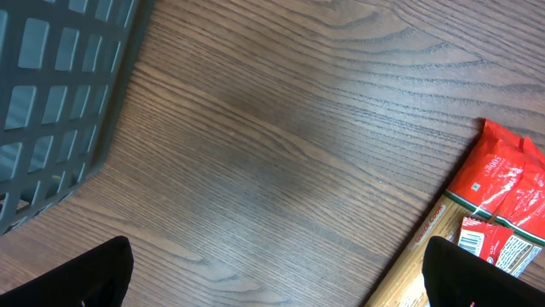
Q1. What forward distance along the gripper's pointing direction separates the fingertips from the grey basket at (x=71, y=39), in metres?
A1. Around 0.109 metres to go.

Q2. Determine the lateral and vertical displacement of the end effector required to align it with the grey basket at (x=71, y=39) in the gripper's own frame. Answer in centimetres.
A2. Move the gripper 12.3 centimetres to the left and 6.2 centimetres up.

